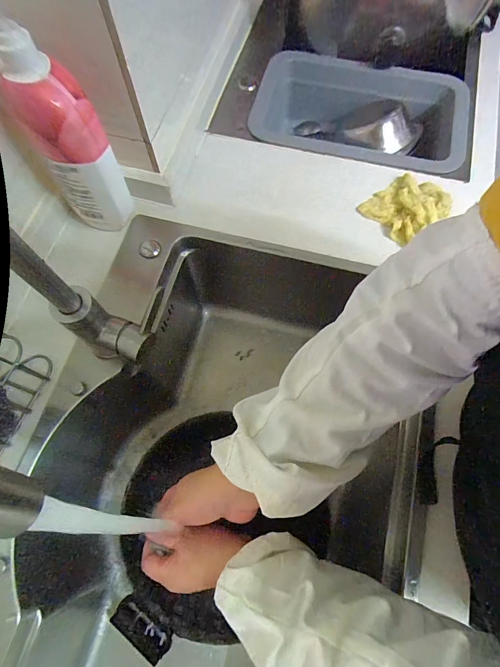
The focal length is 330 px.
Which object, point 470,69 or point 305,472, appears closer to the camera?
point 305,472

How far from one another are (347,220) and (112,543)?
64.1 centimetres

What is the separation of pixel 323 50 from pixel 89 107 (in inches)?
22.16

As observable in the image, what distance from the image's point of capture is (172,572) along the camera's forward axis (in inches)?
12.58

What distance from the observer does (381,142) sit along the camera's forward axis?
62.8cm

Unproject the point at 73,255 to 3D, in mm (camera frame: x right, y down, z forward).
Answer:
(-270, -116, 524)

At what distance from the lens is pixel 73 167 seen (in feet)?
1.391

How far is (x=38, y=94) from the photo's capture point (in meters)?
0.370

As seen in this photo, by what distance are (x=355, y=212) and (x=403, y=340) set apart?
0.383 m

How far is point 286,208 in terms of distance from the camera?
0.553m

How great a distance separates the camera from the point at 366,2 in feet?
2.102

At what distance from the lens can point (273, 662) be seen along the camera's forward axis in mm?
236

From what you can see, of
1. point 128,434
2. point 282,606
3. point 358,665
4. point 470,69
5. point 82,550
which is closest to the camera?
point 358,665

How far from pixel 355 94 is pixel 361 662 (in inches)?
33.43

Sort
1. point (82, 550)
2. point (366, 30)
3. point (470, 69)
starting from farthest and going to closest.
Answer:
point (470, 69) → point (366, 30) → point (82, 550)

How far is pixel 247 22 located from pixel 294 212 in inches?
19.02

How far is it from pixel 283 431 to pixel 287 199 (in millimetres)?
417

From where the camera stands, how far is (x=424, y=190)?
541mm

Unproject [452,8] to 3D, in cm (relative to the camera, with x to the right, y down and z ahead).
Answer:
(37.3, -59.1, 67.9)

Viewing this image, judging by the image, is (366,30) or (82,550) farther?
(366,30)

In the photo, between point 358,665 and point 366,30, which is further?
point 366,30

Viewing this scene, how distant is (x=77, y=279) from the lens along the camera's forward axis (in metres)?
0.530

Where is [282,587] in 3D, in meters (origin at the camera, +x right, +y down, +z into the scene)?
(0.029, 0.221, 0.270)
